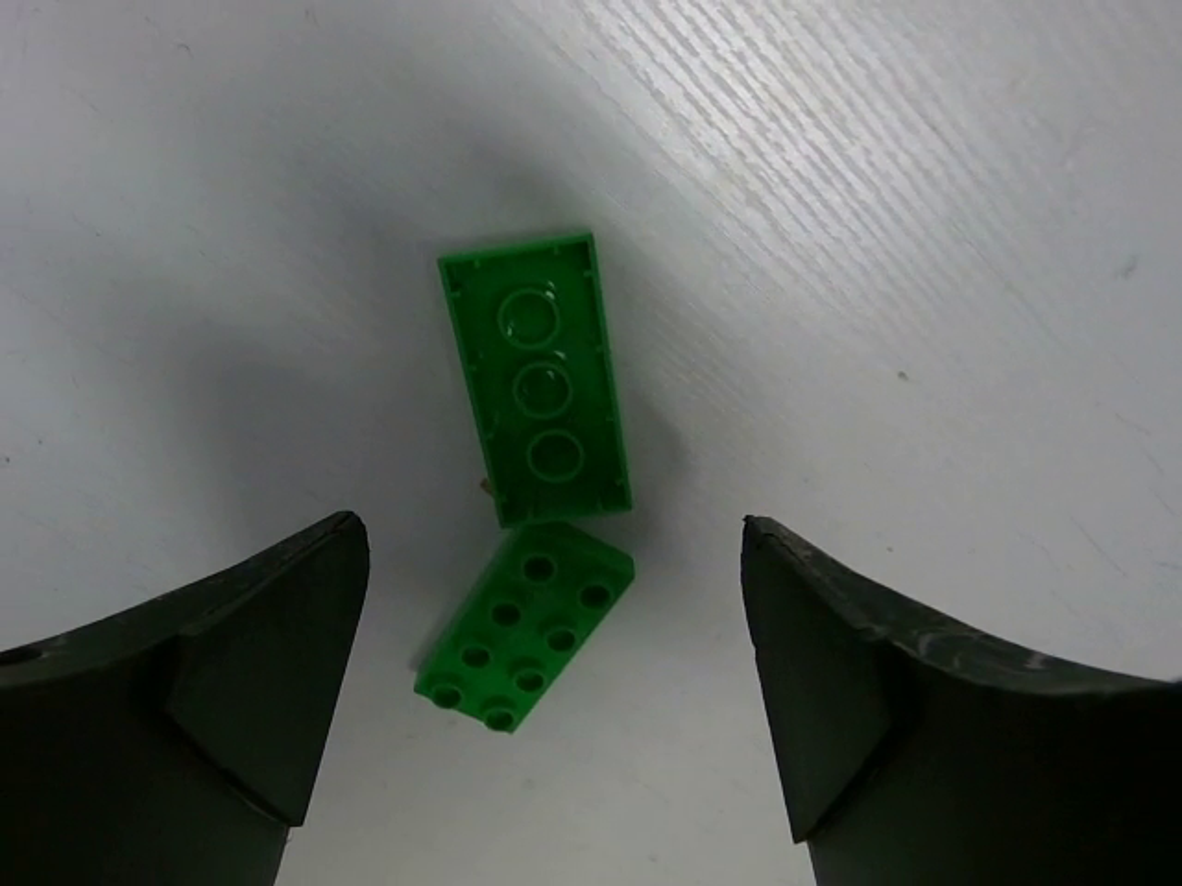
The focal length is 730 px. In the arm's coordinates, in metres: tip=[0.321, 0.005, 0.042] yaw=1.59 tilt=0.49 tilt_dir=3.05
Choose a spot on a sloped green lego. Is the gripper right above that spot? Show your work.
Sloped green lego: at (551, 582)
Spot straight below the gripper: (549, 489)
Error right in the image ≈ 0.000 m
Error up in the image ≈ -0.025 m
Image right, in the arm's axes = (cos(yaw), sin(yaw)) = (cos(1.59), sin(1.59)) = (-0.019, 1.000)
Image up, in the arm's axes = (-sin(yaw), cos(yaw)) = (-1.000, -0.019)
Move = error right × image right + error up × image up = 0.000 × (-0.019, 1.000) + (-0.025) × (-1.000, -0.019) = (0.025, 0.000) m
Goal = tip + move = (0.321, 0.005) + (0.025, 0.000) = (0.346, 0.005) m
Length of the move = √(0.025² + 0.000²) = 0.025 m
Lined up (within 0.02 m)? 0.025 ≥ 0.02, so no
